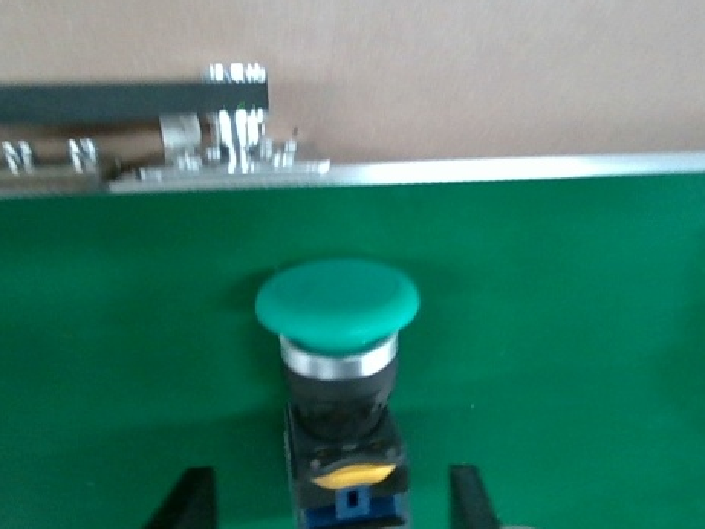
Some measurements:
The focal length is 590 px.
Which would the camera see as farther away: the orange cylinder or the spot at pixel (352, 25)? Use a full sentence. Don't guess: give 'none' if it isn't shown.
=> none
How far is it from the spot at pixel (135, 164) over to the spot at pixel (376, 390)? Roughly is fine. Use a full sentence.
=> Between the spot at pixel (135, 164) and the spot at pixel (376, 390), the distance is 9 centimeters.
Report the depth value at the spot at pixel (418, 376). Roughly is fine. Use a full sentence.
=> The camera's distance to the spot at pixel (418, 376) comes out to 17 centimeters.
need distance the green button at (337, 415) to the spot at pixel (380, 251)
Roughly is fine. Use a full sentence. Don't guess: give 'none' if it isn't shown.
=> As the crow flies, the green button at (337, 415) to the spot at pixel (380, 251) is 4 centimeters.
